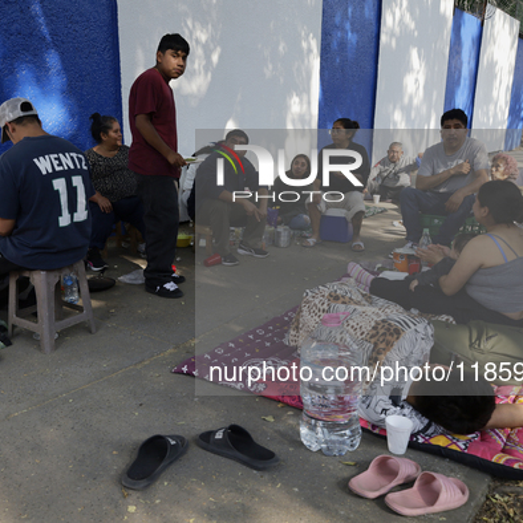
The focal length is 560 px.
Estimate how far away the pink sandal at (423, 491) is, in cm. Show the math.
Endpoints: (384, 500), (467, 487)
Actual size ≈ 33.4 cm
Size in pixels = √((467 − 384)² + (500 − 487)²) = 84 px
Depth = focal length × actual size / size in pixels = 560 × 33.4 / 84 = 222.7 cm
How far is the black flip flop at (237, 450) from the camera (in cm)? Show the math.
Endpoints: (201, 433), (277, 462)
Actual size ≈ 37.8 cm
Size in pixels = √((277 − 201)² + (462 − 433)²) = 81 px
Depth = focal length × actual size / size in pixels = 560 × 37.8 / 81 = 261.3 cm
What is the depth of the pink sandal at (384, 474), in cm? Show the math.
Endpoints: (350, 490), (412, 460)
Actual size ≈ 28.9 cm
Size in pixels = √((412 − 350)² + (490 − 460)²) = 69 px
Depth = focal length × actual size / size in pixels = 560 × 28.9 / 69 = 234.6 cm
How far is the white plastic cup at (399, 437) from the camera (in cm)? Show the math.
Endpoints: (399, 415), (399, 455)
Actual size ≈ 18.0 cm
Size in pixels = 455 − 415 = 40 px
Depth = focal length × actual size / size in pixels = 560 × 18.0 / 40 = 252.0 cm
